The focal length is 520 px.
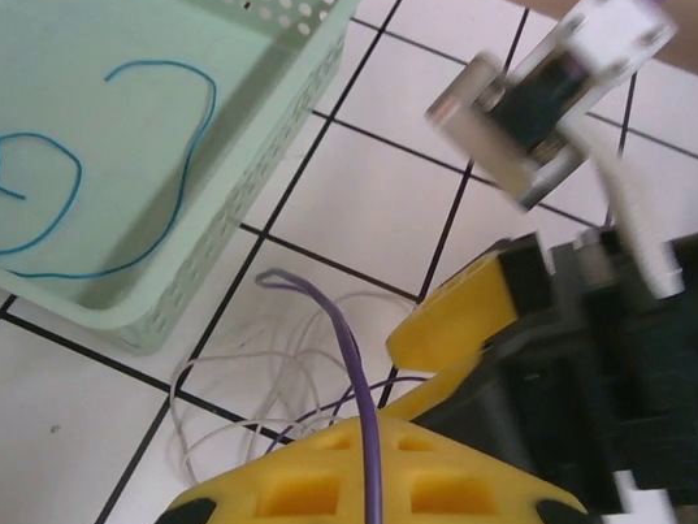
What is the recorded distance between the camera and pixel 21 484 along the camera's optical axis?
23.9 centimetres

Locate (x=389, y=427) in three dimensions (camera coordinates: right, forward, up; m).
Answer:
(0.007, 0.086, -0.028)

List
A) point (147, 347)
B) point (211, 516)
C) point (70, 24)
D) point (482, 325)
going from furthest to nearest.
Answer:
point (70, 24), point (147, 347), point (482, 325), point (211, 516)

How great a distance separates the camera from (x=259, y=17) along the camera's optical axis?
361 mm

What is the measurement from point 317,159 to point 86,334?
16.9 cm

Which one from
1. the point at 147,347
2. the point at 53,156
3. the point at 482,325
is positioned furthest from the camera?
the point at 53,156

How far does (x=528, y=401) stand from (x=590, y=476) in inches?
0.88

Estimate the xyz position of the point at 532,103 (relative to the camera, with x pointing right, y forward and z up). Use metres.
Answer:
(0.045, 0.123, 0.039)

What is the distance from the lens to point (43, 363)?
0.262 meters

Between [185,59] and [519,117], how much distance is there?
11.61 inches

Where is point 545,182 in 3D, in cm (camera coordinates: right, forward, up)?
(5.1, 13.1, 2.1)

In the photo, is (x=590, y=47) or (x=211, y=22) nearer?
(x=590, y=47)

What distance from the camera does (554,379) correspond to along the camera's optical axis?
0.355 feet

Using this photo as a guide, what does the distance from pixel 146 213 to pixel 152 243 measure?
20 millimetres

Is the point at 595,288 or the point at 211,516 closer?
the point at 211,516

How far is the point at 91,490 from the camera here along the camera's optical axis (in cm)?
24.0

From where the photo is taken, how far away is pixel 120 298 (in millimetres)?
278

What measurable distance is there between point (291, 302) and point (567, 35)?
0.683ft

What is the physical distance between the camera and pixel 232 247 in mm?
301

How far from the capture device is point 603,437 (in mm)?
109

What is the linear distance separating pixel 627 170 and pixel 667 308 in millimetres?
37

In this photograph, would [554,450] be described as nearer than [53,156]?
Yes

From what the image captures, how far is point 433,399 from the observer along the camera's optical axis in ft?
0.413
